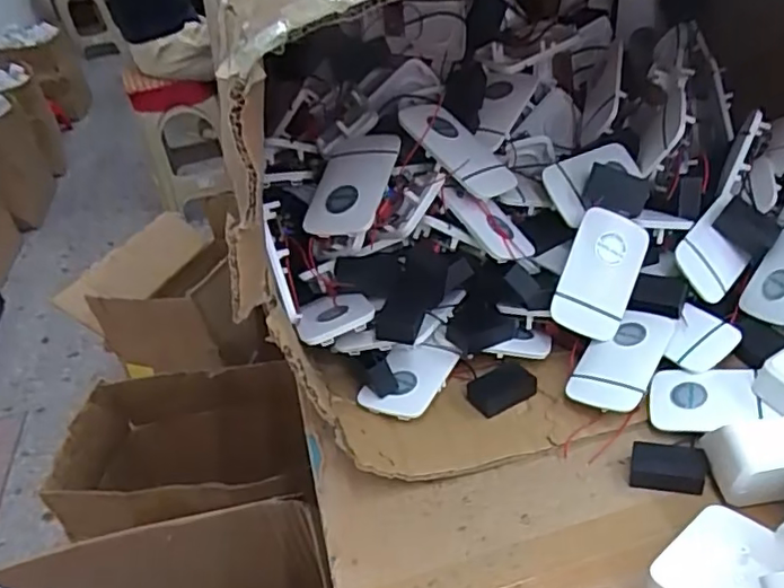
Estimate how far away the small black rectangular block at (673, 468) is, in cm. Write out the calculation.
Endpoints: (629, 462), (708, 472)
Actual size ~ 5.4 cm
Size in the image = sqrt((708 - 629)**2 + (472 - 462)**2) = 80 px
Focal length ~ 650 px
Depth = focal length * actual size / size in the image = 650 * 5.4 / 80 = 43.9 cm
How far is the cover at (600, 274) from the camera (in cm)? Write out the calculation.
Endpoints: (621, 215), (578, 334)
Actual size ~ 9.9 cm
Size in the image = sqrt((621 - 578)**2 + (334 - 215)**2) = 127 px
Depth = focal length * actual size / size in the image = 650 * 9.9 / 127 = 50.7 cm
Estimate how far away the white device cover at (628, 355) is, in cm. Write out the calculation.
Endpoints: (645, 312), (600, 410)
Actual size ~ 8.4 cm
Size in the image = sqrt((645 - 600)**2 + (410 - 312)**2) = 108 px
Depth = focal length * actual size / size in the image = 650 * 8.4 / 108 = 50.6 cm
